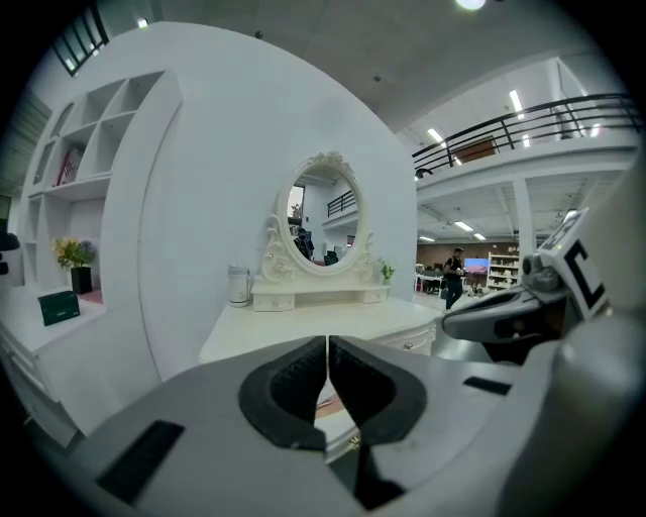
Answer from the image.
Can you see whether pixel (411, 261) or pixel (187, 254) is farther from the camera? pixel (411, 261)
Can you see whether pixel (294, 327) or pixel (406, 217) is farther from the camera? pixel (406, 217)
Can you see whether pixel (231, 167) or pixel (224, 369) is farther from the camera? pixel (231, 167)
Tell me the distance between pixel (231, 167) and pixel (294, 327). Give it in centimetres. 80.4 cm
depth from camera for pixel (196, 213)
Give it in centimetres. 58.6 cm
